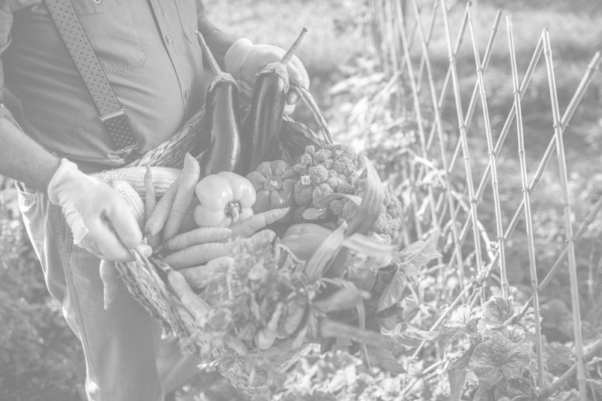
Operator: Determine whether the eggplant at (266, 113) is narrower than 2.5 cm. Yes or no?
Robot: No
